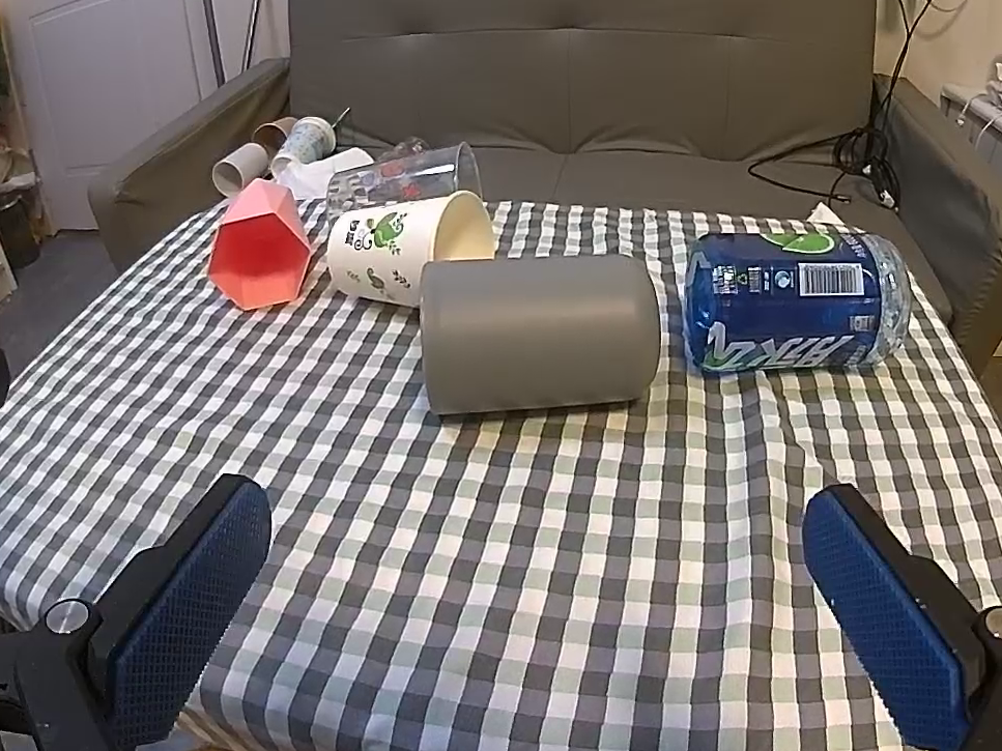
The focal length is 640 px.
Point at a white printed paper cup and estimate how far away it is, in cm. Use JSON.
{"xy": [382, 250], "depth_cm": 34.5}
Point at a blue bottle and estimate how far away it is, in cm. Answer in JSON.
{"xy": [820, 296], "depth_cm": 28.6}
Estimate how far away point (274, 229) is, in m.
0.367
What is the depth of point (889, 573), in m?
0.075
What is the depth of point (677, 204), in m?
0.976
